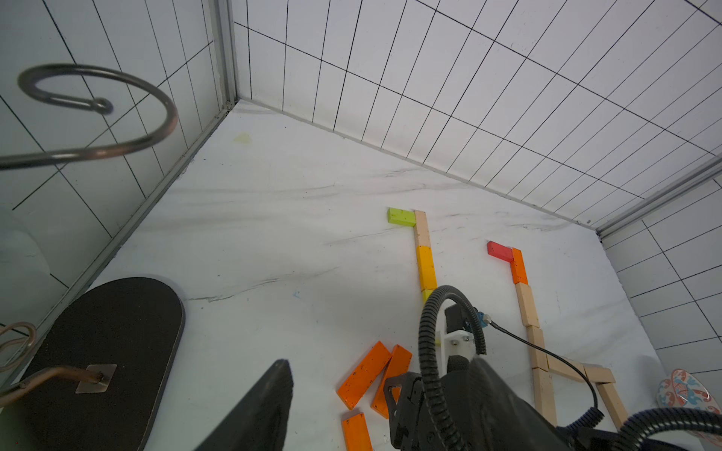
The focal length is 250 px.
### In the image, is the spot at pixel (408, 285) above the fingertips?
yes

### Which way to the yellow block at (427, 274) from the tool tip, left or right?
right

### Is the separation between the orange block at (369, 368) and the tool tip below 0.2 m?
no

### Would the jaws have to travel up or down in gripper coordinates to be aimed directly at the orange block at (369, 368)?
down

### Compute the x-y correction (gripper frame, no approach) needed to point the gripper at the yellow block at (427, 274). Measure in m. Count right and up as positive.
(0.104, -0.209)

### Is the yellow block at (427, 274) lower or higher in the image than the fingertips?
higher

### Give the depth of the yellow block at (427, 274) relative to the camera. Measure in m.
0.487

